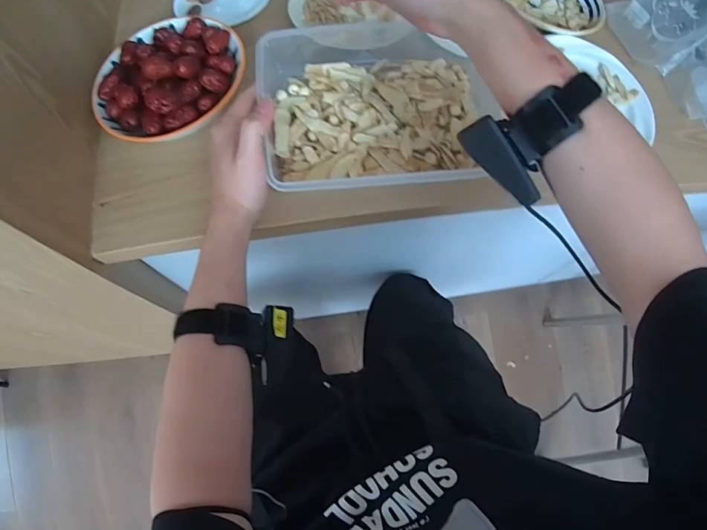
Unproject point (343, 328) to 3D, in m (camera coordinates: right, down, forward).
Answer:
(-0.029, 0.178, 1.275)

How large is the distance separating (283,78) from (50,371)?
1.218 meters

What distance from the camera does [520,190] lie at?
307 mm

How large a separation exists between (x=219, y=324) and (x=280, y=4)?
1.400ft

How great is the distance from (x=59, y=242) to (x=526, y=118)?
40.9 centimetres

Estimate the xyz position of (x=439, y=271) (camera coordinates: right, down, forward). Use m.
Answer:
(0.163, 0.012, 0.863)

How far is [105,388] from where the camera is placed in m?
1.177

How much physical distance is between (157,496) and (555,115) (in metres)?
0.379

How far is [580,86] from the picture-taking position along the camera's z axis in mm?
262

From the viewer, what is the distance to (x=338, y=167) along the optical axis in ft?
1.400

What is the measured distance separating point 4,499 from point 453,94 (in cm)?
170.8

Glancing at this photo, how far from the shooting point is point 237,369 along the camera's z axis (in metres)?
0.349

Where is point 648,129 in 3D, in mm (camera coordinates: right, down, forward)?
(368, -171, 468)

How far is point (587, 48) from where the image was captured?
495mm

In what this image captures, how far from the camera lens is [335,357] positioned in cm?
121.0

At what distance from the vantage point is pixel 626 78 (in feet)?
1.594

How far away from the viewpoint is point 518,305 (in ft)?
4.223
